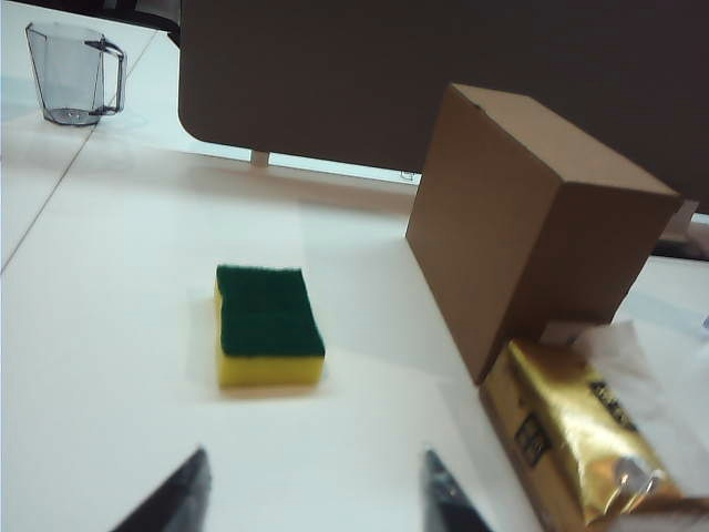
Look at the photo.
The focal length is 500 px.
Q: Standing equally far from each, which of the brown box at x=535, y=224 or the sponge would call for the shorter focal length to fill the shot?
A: the brown box
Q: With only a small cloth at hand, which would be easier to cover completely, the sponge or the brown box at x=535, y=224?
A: the sponge
